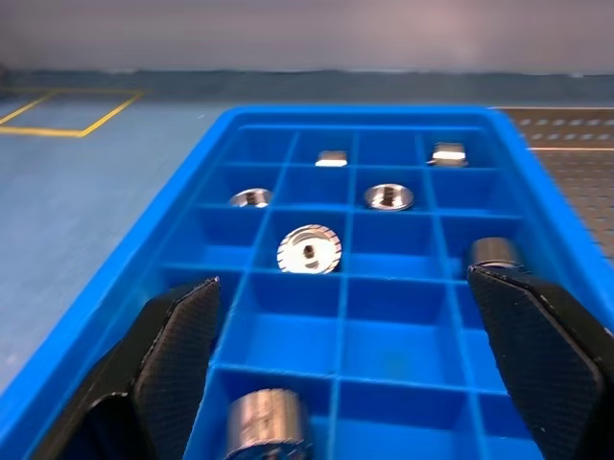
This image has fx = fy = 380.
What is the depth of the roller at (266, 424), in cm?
15.6
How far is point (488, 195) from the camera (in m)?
0.278
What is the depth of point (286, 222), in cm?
25.5
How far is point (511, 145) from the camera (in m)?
0.265
